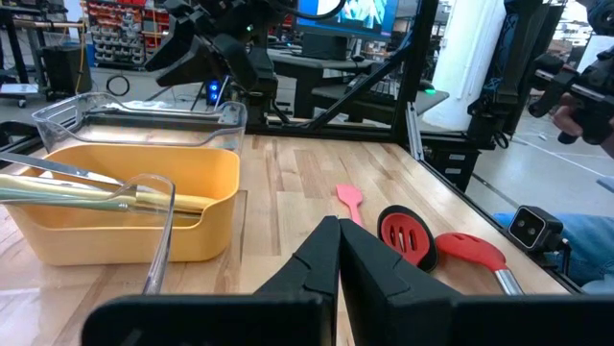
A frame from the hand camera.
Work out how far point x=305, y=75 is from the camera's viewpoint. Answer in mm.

1024 mm

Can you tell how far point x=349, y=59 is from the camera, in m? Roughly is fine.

1.21 m

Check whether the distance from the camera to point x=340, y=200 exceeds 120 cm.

no

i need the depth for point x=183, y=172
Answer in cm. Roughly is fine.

40 cm

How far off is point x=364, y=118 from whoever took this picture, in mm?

886 mm

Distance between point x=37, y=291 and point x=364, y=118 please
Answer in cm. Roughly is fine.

78 cm

